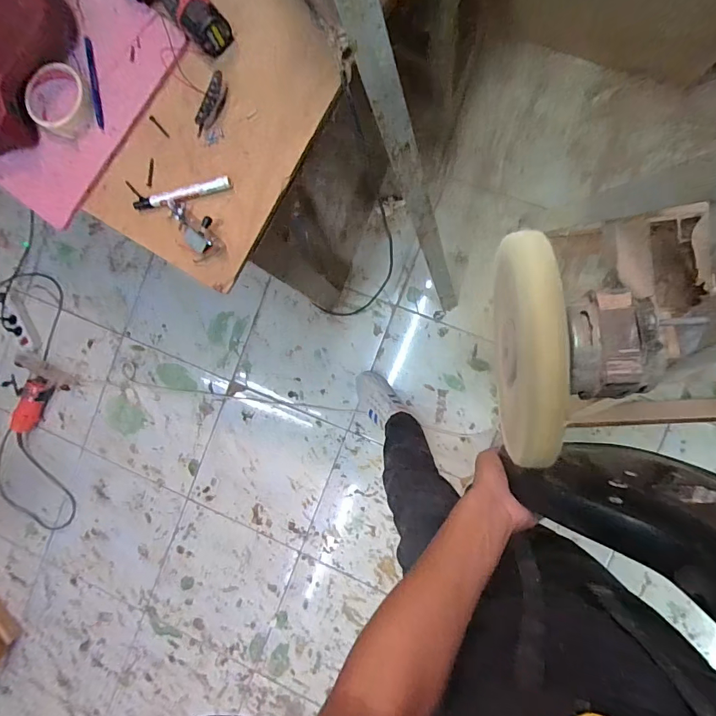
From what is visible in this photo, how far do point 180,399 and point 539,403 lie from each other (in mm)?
1213

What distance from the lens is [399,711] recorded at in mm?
332

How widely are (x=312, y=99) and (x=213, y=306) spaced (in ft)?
2.906

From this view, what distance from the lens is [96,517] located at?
1.376 m

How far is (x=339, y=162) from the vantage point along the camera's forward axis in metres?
1.250

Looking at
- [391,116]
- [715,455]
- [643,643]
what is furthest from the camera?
[715,455]

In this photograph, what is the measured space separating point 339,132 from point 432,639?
1233mm

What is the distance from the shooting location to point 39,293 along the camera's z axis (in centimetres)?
139.7

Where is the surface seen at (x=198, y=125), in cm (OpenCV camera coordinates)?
(-21.9, -31.8, 58.8)

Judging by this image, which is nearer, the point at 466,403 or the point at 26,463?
the point at 466,403

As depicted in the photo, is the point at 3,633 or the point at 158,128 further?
the point at 3,633

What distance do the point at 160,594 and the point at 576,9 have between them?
2.028 meters

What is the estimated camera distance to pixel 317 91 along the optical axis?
1.872ft

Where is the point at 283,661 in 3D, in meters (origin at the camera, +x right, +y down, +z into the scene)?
(-0.224, 0.910, 1.283)

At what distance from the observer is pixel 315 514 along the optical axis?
1281 millimetres

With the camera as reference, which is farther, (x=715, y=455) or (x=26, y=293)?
(x=26, y=293)

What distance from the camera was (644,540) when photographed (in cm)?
38.1

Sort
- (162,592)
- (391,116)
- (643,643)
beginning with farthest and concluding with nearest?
1. (162,592)
2. (391,116)
3. (643,643)

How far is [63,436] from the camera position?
1406mm

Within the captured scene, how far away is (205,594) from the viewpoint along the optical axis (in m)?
1.313

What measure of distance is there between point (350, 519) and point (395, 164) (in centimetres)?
99.0

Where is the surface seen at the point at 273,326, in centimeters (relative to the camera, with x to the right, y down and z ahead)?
(-25.7, -9.7, 131.1)

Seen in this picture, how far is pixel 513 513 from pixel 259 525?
101.2 cm
